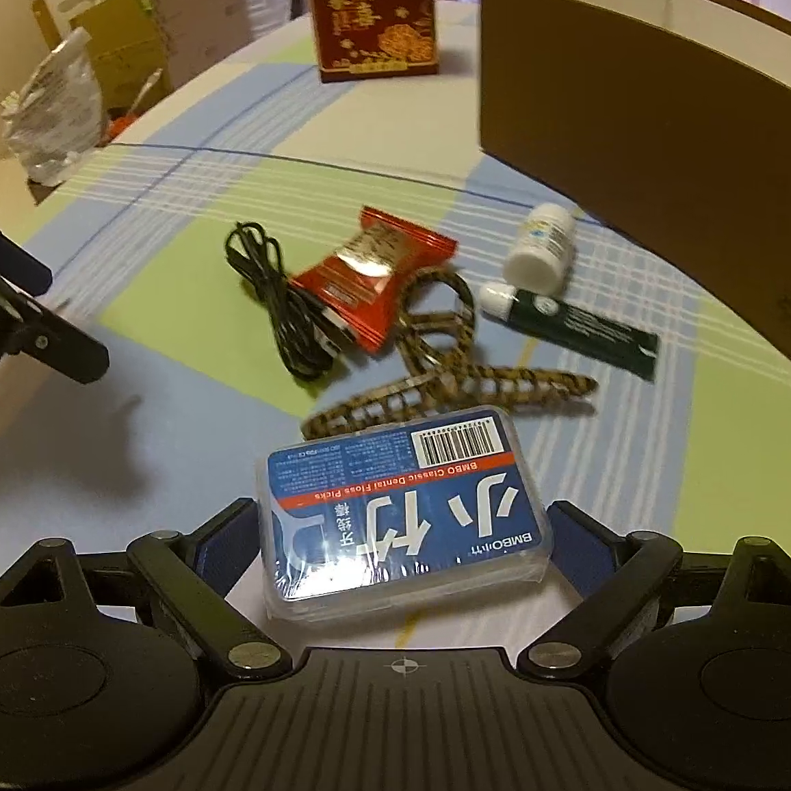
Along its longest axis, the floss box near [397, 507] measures 7 centimeters.
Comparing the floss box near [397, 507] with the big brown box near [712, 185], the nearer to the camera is the floss box.
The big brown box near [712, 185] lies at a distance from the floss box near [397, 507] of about 20 centimeters.
